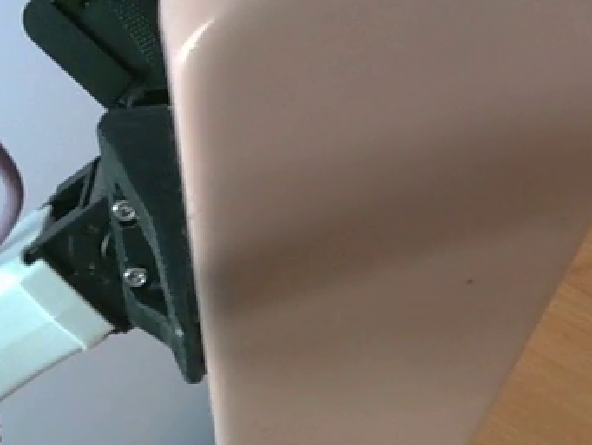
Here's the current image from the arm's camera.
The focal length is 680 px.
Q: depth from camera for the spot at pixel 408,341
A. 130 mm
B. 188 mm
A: A
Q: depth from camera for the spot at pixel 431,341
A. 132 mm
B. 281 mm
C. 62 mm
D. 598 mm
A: A
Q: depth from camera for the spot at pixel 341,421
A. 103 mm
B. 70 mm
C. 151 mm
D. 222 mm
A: C
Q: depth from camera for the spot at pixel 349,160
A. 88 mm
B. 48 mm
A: A
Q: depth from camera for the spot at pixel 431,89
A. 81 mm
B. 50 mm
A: A
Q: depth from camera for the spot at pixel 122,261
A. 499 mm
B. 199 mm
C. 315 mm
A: B
